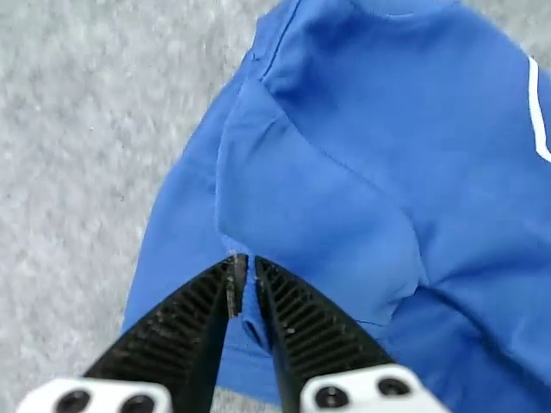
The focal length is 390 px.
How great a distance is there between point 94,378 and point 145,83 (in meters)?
0.170

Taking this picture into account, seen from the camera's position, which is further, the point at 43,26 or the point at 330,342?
the point at 43,26

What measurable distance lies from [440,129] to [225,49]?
0.388 feet

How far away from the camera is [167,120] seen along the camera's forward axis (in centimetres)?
21.1

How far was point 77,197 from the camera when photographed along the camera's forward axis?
209mm

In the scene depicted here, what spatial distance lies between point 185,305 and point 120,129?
0.451ft

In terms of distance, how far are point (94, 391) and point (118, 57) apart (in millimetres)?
188

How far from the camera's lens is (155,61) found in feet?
0.700

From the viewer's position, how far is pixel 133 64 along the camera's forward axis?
0.701 feet

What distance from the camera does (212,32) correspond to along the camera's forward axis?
0.214 m

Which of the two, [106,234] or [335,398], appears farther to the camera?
[106,234]

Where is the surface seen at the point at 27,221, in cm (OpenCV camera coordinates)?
(-12.7, 1.1, 21.1)

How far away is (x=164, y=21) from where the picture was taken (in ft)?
0.702

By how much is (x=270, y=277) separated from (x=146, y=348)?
0.046 meters

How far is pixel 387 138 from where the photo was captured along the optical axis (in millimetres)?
175

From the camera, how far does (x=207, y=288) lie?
11.3 centimetres

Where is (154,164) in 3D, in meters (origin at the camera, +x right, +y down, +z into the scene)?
(-0.059, -0.019, 0.209)

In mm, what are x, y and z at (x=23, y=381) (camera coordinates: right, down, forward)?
(-128, 96, 207)

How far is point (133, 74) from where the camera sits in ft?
0.700

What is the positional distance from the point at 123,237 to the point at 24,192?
0.060 m
